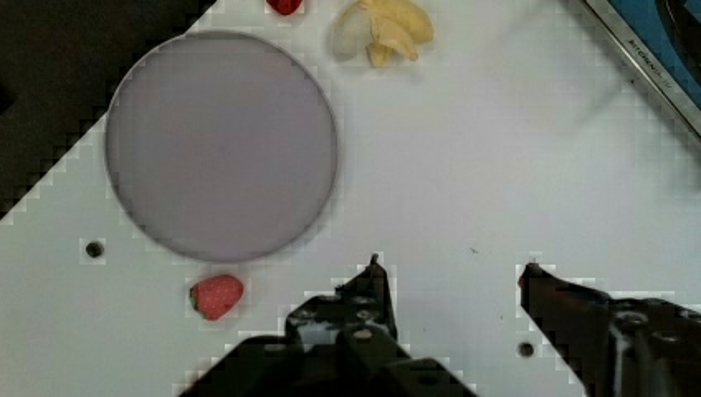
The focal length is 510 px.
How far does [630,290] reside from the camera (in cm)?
54.7

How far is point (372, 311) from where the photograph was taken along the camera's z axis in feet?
0.410

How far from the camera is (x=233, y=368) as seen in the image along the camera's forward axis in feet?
0.318

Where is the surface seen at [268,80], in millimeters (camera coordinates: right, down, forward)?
(-94, -120, 538)

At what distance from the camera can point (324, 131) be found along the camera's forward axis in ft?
1.767

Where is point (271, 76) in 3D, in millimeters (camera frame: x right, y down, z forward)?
(-91, -123, 538)

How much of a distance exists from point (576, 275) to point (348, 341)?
19.83 inches

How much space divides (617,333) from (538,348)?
18.14 inches

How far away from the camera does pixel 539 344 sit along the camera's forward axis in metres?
0.545

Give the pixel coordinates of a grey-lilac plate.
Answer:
(224, 144)

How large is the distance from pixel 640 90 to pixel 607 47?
59 millimetres

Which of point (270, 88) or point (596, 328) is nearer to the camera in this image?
point (596, 328)

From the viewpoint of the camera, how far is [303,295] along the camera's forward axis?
0.545 meters

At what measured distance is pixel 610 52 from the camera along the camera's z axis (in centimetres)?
55.9

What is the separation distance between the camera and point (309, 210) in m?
0.537

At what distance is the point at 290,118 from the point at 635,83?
1.238 feet

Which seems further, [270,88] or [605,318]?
[270,88]

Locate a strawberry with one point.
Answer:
[217,296]
